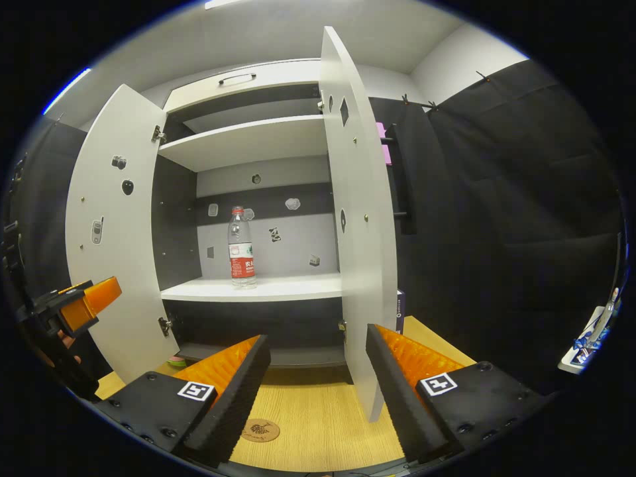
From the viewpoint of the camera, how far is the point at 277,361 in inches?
19.26

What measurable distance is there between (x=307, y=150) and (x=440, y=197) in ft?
2.443

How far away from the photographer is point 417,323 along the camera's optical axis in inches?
35.85

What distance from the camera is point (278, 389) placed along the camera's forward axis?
0.488 m

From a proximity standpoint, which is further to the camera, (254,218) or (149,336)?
(254,218)

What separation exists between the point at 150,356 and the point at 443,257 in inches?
49.55

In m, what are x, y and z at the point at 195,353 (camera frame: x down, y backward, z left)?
(0.391, -0.470, 0.365)

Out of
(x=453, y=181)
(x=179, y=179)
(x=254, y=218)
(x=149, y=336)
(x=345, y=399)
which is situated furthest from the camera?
(x=453, y=181)

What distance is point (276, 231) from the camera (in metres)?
0.764

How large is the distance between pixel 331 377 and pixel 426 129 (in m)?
1.435

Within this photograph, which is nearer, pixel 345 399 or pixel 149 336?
pixel 149 336

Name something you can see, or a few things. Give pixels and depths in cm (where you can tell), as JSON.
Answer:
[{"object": "small round brown disc", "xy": [260, 430]}, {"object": "bottle", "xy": [241, 248], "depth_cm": 51.6}]

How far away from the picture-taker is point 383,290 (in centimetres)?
18.9

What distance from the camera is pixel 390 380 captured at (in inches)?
3.07

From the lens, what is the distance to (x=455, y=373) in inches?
2.39

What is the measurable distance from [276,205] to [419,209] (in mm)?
688

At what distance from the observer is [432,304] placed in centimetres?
96.7

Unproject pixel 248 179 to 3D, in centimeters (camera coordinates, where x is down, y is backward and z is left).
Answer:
(-25.7, -74.6, 26.4)
